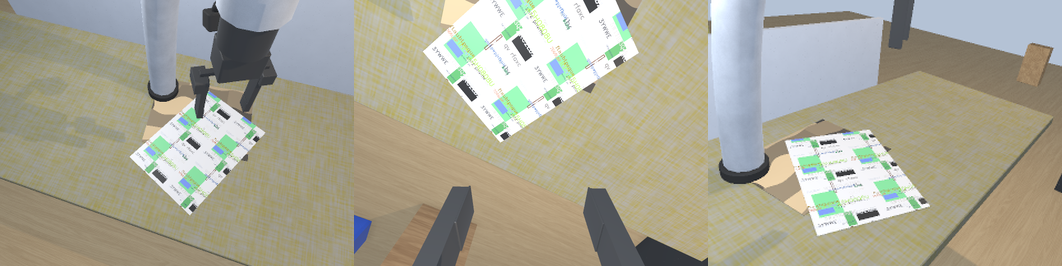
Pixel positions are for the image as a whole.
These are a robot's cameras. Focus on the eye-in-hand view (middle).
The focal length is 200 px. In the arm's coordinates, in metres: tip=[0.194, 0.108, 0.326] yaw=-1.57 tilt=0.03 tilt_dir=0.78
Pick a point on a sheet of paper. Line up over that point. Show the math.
Sheet of paper: at (529, 55)
Going straight down, the gripper lands at: (532, 92)
Gap right in the picture ≈ -0.006 m
Gap up in the picture ≈ 0.063 m
Picture right, in the arm's axes = (cos(yaw), sin(yaw)) = (cos(-1.57), sin(-1.57)) = (0.001, -1.000)
Picture up, in the arm's axes = (-sin(yaw), cos(yaw)) = (1.000, 0.001)
Move = gap right · picture right + gap up · picture up = -0.006 · (0.001, -1.000) + 0.063 · (1.000, 0.001) = (0.063, 0.006) m
Goal = tip + move = (0.194, 0.108) + (0.063, 0.006) = (0.257, 0.114) m
Length of the move = √(0.063² + 0.006²) = 0.063 m
Lined up already (within 0.02 m)? 0.063 ≥ 0.02, so no
